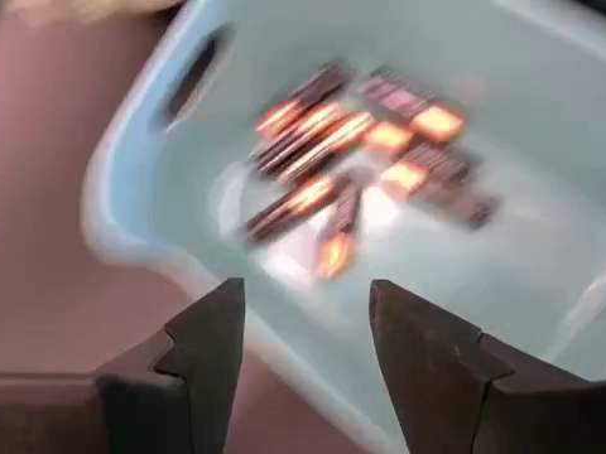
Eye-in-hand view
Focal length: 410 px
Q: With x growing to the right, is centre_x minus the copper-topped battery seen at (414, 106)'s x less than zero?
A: yes
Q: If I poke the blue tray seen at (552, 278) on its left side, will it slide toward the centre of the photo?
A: no
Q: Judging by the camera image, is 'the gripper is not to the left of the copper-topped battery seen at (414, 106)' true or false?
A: false
